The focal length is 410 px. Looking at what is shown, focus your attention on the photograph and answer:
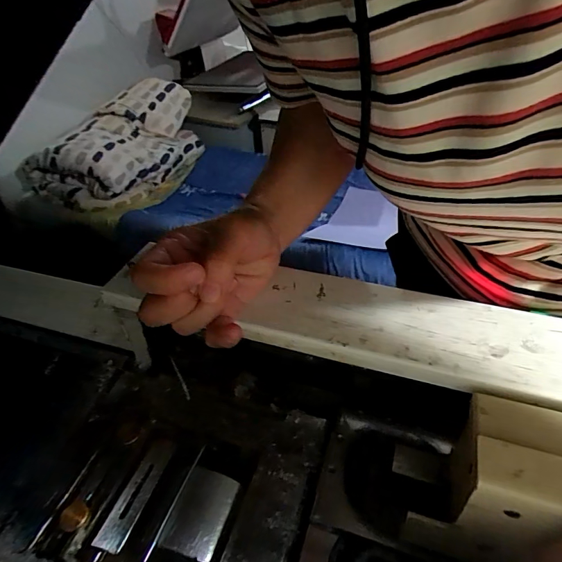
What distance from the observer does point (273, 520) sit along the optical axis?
0.302 metres

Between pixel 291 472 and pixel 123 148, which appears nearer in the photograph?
pixel 291 472

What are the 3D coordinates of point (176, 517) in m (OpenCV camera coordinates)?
(-0.078, 0.177, 0.308)

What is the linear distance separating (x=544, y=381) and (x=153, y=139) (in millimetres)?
1702

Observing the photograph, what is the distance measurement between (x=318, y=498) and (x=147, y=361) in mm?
217

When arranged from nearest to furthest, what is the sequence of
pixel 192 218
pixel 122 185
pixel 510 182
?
pixel 510 182
pixel 122 185
pixel 192 218

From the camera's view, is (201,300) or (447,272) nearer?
(201,300)

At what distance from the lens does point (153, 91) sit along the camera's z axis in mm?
1708

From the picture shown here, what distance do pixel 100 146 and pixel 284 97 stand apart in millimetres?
1361

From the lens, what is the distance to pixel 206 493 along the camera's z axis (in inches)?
12.66

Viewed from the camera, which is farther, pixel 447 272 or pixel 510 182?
pixel 447 272

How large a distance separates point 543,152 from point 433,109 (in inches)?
2.17

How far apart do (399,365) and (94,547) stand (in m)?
0.261

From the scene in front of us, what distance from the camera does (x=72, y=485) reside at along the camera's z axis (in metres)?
0.332

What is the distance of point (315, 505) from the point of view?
0.298 meters

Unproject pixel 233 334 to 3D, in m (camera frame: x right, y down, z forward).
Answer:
(-0.029, 0.033, 0.252)

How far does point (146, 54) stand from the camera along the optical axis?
1991 mm

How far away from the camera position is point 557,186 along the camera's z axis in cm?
20.3

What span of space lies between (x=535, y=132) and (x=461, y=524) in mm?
213

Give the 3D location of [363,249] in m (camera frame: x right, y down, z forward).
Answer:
(0.248, -0.095, 1.244)

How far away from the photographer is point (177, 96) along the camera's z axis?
5.875 ft

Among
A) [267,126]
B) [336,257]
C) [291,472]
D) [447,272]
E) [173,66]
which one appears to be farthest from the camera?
[173,66]

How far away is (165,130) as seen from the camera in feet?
5.612
